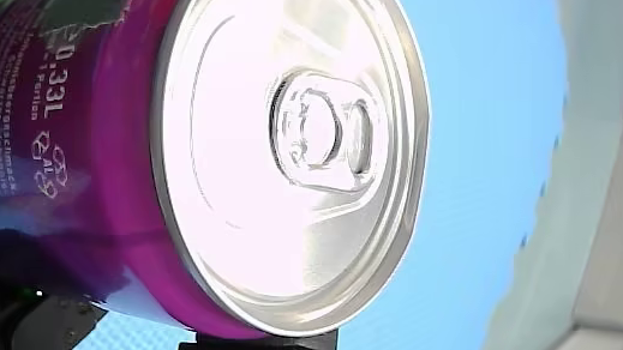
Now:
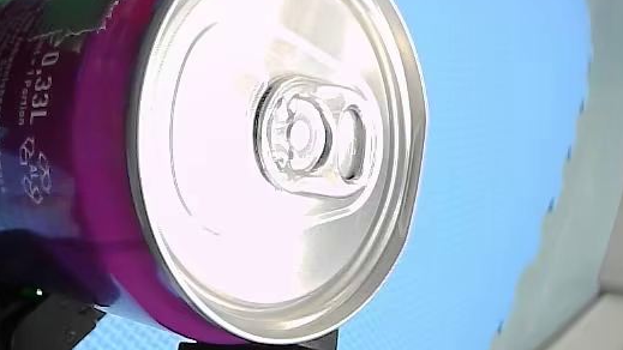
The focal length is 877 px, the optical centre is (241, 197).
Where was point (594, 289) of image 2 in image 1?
[568, 324]
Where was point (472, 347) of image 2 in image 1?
out of view
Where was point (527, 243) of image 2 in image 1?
[497, 284]
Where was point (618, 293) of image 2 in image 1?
[592, 327]
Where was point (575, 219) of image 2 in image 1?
[548, 255]
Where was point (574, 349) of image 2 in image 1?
out of view
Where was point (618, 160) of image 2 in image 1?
[593, 195]
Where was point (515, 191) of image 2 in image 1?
[485, 233]
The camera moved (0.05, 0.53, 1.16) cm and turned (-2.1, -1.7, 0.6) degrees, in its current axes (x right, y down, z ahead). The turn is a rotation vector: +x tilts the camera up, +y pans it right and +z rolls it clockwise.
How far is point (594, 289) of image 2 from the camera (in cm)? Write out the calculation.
In image 1: (568, 324)
Lens distortion: too large to triangulate
Depth by eye ≈ 128.4 cm
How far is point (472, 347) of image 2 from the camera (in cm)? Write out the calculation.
In image 1: out of view, so can't triangulate
Depth by eye ≈ 44.9 cm
